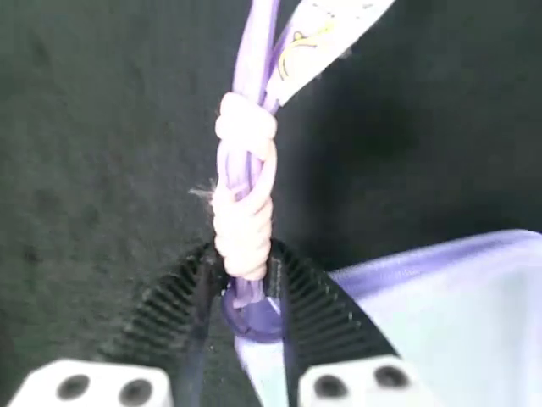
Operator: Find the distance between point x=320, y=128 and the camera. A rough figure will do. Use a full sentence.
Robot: Point x=320, y=128 sits 134 mm from the camera.
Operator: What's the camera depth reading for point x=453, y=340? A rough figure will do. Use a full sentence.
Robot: The picture puts point x=453, y=340 at a depth of 153 mm.
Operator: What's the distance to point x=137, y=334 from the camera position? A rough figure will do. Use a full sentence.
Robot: Point x=137, y=334 sits 89 mm from the camera.
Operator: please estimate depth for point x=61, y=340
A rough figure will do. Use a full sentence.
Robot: The z-distance from the camera to point x=61, y=340 is 177 mm.
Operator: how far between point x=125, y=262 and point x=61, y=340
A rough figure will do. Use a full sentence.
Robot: The estimated distance from point x=61, y=340 to point x=125, y=262 is 56 mm.
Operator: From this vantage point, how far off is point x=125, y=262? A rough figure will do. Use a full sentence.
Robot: As far as I can tell, point x=125, y=262 is 160 mm from the camera.
